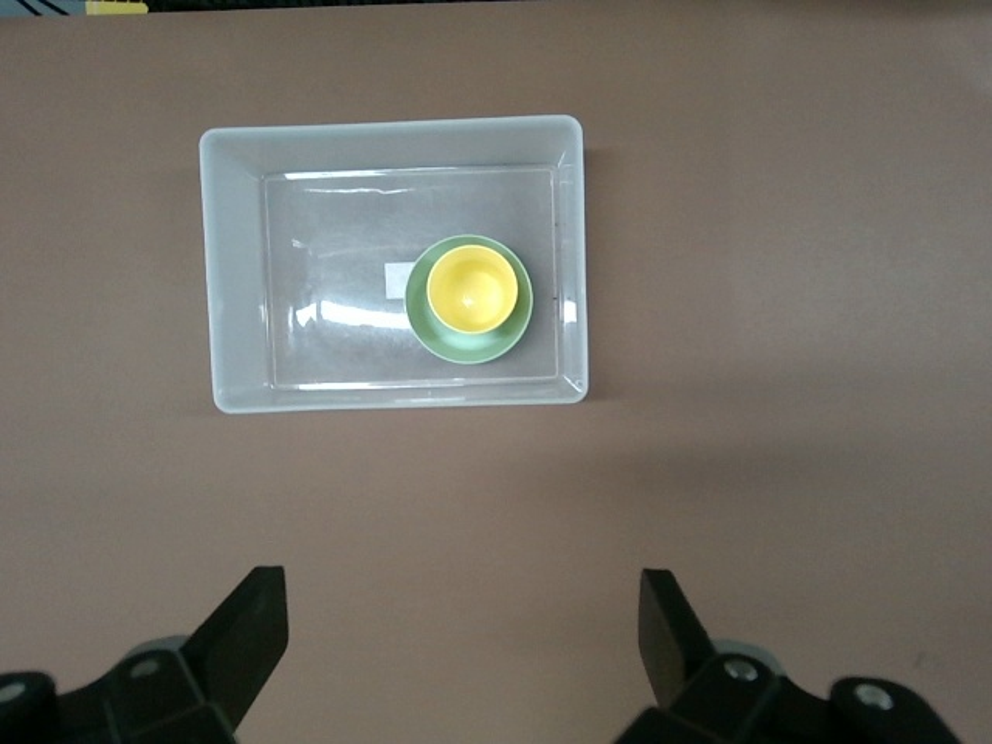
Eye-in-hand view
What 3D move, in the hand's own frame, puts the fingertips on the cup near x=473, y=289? Left 1.6cm, up 11.0cm, forward 40.4cm.
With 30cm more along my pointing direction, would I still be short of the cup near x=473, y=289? Yes.
